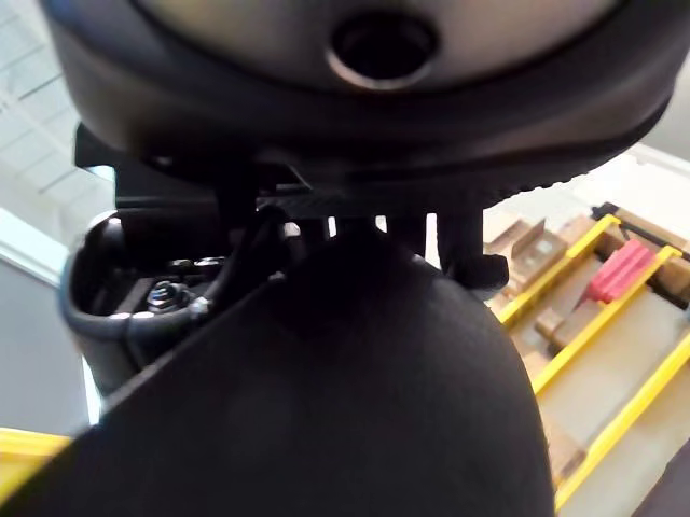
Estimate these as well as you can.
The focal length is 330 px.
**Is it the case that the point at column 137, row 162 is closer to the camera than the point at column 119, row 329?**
No

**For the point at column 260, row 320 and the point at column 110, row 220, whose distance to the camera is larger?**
The point at column 110, row 220

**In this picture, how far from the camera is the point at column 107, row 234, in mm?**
Approximately 80 mm

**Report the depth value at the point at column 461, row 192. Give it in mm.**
Approximately 68 mm

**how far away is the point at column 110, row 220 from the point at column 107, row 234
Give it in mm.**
Approximately 4 mm

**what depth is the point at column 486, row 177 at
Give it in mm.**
Approximately 62 mm

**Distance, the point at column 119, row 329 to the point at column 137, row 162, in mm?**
Approximately 49 mm

